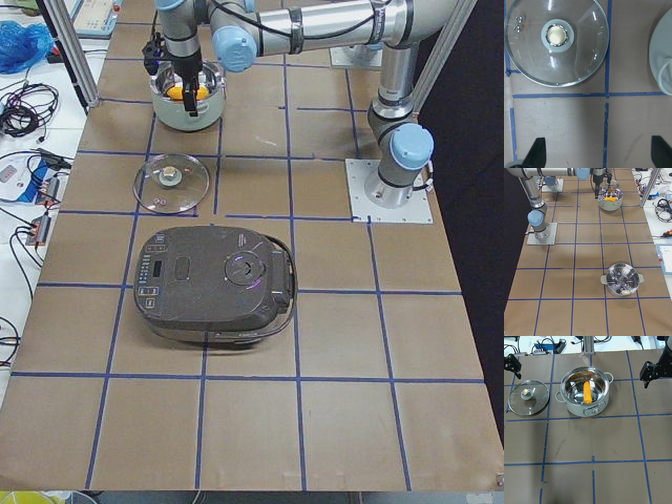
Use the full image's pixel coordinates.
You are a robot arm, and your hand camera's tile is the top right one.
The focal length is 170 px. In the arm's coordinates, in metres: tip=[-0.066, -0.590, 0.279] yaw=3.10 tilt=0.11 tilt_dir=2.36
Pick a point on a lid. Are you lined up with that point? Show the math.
Lid: pixel (582, 56)
Where the gripper would land: (579, 82)
Error right in the picture ~ 0.009 m
Error up in the picture ~ 0.064 m
Picture right, in the arm's axes = (cos(yaw), sin(yaw)) = (cos(3.10), sin(3.10)) = (-0.999, 0.042)
Picture up, in the arm's axes = (-sin(yaw), cos(yaw)) = (-0.042, -0.999)
Move = error right * picture right + error up * picture up = 0.009 * (-0.999, 0.042) + 0.064 * (-0.042, -0.999) = (-0.012, -0.064) m
New position = tip + move = (-0.066, -0.590) + (-0.012, -0.064) = (-0.078, -0.654) m
Length of the move = sqrt((-0.012)**2 + (-0.064)**2) = 0.065 m
Lined up (within 0.02 m)? 0.065 >= 0.02, so no
